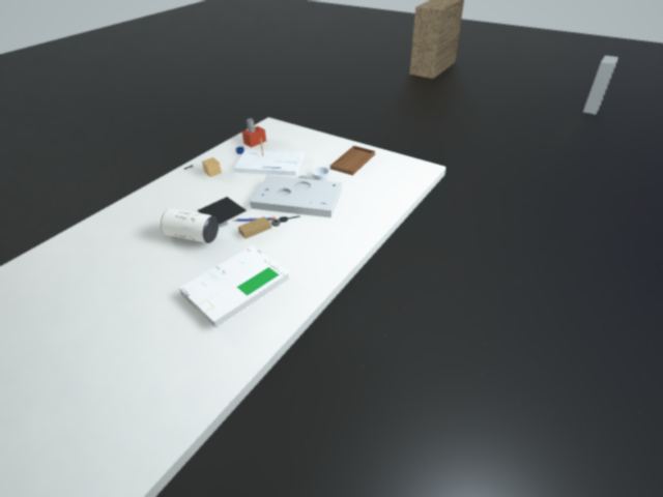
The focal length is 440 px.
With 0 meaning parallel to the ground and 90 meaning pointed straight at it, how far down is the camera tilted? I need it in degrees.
40
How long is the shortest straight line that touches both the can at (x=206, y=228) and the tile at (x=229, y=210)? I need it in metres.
0.027
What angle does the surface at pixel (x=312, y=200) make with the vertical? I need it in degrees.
90
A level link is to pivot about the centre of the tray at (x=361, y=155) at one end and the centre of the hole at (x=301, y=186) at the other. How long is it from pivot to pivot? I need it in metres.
0.225
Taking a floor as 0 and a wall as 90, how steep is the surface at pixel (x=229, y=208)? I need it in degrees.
0
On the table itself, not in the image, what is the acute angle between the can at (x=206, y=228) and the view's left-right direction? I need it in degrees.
18
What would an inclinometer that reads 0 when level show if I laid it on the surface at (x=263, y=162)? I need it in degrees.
1
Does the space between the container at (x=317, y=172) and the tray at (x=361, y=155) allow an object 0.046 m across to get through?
No.
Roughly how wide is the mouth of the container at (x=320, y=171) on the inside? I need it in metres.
0.047
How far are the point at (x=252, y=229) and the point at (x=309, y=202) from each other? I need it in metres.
0.169
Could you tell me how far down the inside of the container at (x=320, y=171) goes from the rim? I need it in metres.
0.021
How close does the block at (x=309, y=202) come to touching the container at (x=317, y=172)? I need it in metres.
0.024
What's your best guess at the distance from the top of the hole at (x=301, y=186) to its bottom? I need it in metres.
0.008
